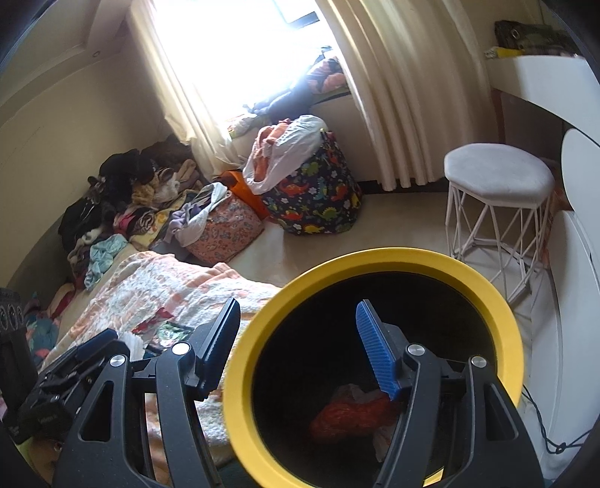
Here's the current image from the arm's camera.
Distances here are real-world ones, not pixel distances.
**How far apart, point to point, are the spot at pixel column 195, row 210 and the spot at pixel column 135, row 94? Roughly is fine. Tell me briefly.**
Estimated: 2012 millimetres.

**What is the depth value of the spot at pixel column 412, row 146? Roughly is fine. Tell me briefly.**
Roughly 918 millimetres.

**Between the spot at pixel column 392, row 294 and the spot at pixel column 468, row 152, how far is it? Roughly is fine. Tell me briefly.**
Estimated: 566 millimetres.

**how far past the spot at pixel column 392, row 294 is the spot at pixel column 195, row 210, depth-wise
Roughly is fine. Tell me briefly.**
Depth difference is 1068 millimetres.

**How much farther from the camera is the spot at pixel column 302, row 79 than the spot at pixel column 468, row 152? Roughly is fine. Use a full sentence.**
The spot at pixel column 302, row 79 is 570 millimetres farther back.

